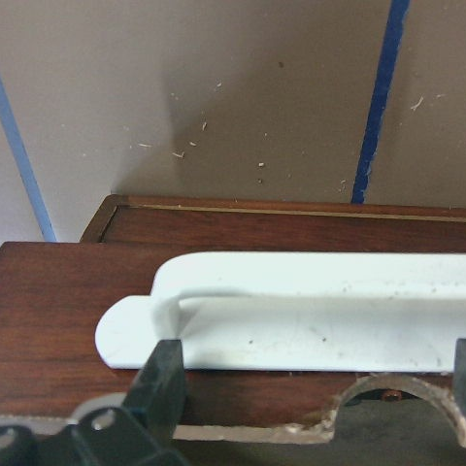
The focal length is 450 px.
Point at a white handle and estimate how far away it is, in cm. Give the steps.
Position in the image: (356, 278)
Endpoints: (341, 371), (342, 253)
Size in pixels = √((342 - 341)² + (371 - 253)²) = 118 px
Real size ≈ 4.2 cm
Distance = focal length × real size / size in pixels = 450 × 4.2 / 118 = 16.0 cm
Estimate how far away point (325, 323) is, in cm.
17.1
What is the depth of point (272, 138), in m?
0.303
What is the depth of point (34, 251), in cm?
23.2
